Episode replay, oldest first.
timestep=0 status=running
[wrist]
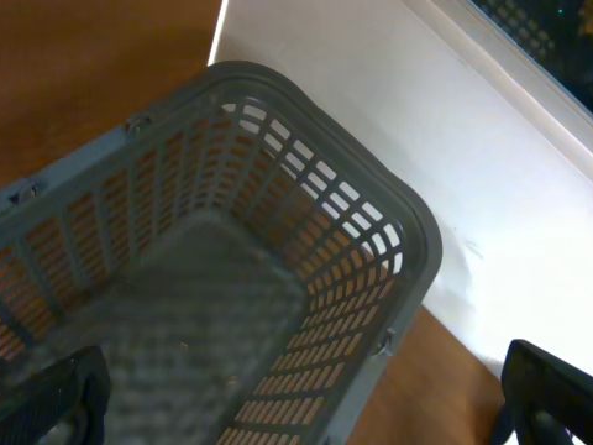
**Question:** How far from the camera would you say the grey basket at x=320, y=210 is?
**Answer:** approx. 19.5in

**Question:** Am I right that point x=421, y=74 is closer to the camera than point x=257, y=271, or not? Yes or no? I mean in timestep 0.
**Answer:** yes

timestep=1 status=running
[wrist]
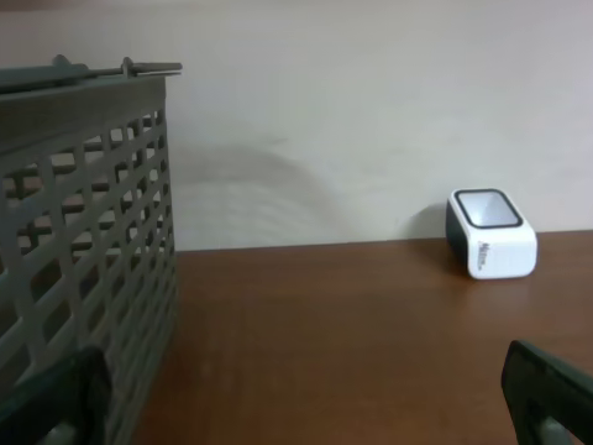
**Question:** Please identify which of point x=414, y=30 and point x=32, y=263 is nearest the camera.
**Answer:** point x=32, y=263

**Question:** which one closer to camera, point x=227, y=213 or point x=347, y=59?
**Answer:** point x=347, y=59

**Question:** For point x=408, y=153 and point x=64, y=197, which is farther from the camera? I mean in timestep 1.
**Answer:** point x=408, y=153

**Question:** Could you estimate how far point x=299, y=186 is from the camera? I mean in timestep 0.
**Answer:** approx. 19.3in

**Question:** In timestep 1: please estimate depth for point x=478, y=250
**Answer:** approx. 20.1in

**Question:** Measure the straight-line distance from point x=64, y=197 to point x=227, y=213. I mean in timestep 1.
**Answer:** approx. 17.4in

